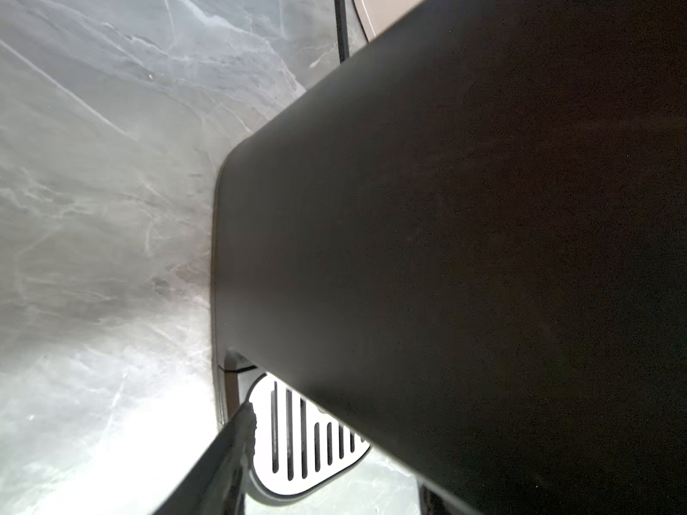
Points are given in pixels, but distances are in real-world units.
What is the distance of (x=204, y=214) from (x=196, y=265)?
0.03 metres

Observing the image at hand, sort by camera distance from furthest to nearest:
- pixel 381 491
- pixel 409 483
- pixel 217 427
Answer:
1. pixel 409 483
2. pixel 381 491
3. pixel 217 427

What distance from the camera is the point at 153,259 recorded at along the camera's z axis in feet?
0.46

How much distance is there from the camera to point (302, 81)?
0.19m

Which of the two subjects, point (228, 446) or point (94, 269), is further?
point (94, 269)

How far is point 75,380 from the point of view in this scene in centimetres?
12.4

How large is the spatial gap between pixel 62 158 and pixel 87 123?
0.059 ft

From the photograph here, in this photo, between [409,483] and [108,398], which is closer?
[108,398]

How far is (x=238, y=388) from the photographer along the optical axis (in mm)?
150

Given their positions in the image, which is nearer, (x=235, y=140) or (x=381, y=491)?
(x=235, y=140)

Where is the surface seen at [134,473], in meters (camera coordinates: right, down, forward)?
(-0.101, 0.098, 0.138)

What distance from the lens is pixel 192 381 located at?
0.503ft

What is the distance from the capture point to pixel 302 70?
7.57 inches

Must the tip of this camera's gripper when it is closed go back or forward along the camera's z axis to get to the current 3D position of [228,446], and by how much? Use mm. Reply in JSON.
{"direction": "back", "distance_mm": 23}

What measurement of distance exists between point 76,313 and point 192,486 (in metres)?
0.11

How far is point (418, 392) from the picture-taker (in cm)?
6.6

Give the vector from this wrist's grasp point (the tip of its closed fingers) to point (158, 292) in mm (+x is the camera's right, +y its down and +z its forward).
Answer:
(-91, -33, 47)

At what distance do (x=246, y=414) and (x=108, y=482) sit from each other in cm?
10.6

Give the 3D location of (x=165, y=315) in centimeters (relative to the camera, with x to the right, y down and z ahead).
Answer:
(-9.1, 2.8, 14.5)

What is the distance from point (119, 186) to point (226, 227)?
5.1cm

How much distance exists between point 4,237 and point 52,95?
0.192 feet

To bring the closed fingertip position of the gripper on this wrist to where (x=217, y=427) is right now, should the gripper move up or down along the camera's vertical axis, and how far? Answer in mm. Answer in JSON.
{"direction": "down", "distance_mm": 40}

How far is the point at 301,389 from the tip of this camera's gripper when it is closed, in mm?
14

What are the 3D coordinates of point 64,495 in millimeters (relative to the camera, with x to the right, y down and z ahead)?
(-121, 97, 123)

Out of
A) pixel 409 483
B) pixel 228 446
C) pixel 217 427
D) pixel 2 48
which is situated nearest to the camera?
pixel 228 446

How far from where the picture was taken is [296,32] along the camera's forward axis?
7.45 inches

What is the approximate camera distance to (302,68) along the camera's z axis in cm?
19.2
